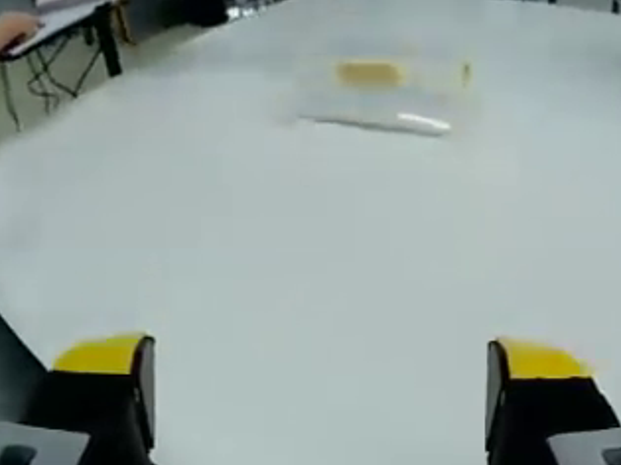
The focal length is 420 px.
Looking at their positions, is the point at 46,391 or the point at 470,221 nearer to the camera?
the point at 46,391

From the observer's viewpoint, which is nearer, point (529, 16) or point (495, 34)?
point (495, 34)

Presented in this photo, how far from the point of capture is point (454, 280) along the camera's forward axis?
0.821 ft

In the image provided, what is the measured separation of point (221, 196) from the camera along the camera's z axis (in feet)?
1.155

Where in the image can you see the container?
[387,89]

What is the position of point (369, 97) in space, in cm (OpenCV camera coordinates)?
(6.9, -15.5, 46.3)

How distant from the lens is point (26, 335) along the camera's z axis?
0.248 m

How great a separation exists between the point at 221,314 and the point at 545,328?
7.61 inches

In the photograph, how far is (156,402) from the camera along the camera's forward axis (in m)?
0.209

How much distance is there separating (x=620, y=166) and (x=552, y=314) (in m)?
0.196

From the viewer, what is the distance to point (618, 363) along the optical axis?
0.179 m

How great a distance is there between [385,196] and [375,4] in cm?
81.7

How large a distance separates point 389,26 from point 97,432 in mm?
818

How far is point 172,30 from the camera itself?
4627 mm

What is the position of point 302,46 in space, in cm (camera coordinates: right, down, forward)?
(-1.4, -32.4, 67.8)

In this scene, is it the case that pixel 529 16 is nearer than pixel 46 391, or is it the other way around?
pixel 46 391

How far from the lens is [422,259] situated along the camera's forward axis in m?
0.268

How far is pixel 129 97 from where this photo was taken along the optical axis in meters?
0.599
